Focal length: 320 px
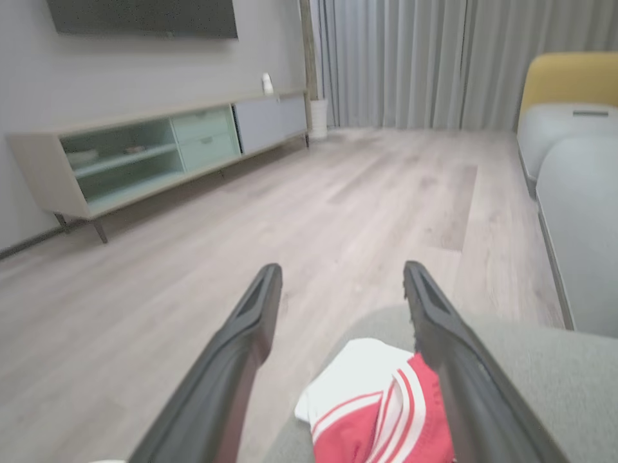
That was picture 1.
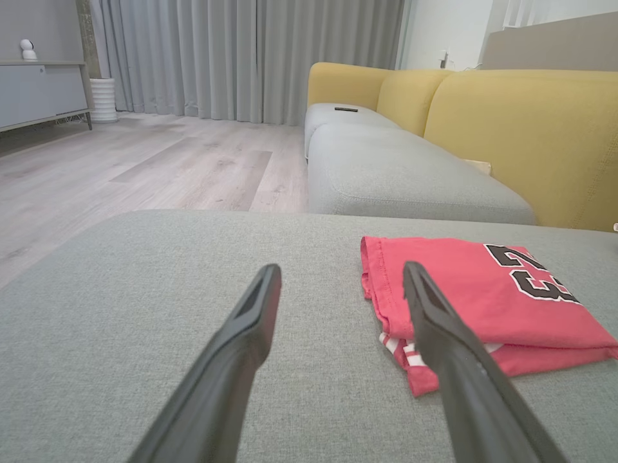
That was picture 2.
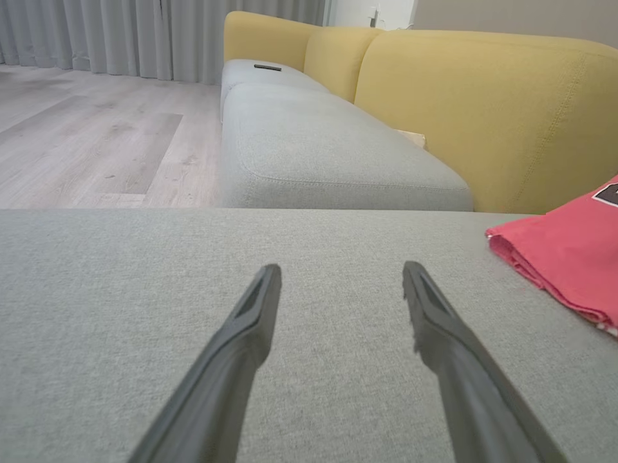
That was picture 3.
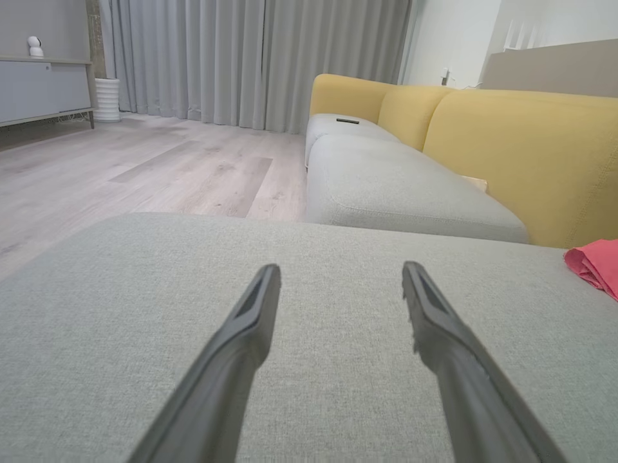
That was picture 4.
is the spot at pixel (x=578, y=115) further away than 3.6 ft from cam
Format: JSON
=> {"answer": false}
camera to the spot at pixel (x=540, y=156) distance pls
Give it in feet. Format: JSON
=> {"answer_ft": 2.7}
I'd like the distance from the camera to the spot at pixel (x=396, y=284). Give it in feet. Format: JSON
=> {"answer_ft": 1.2}
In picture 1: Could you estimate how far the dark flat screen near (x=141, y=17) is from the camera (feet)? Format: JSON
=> {"answer_ft": 5.7}
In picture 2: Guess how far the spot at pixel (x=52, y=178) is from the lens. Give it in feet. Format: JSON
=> {"answer_ft": 5.4}
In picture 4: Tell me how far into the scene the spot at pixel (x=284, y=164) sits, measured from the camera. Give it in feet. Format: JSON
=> {"answer_ft": 7.9}
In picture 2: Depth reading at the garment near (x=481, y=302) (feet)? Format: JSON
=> {"answer_ft": 0.9}
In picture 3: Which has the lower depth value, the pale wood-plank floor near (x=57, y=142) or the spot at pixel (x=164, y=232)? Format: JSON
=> {"answer": "spot at pixel (x=164, y=232)"}
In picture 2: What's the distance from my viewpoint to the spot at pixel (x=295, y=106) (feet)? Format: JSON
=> {"answer_ft": 12.1}
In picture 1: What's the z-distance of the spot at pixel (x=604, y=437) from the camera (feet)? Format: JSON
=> {"answer_ft": 0.7}
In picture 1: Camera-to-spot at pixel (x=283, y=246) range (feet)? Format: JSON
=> {"answer_ft": 4.3}
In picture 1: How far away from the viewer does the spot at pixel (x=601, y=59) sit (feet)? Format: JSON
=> {"answer_ft": 6.1}
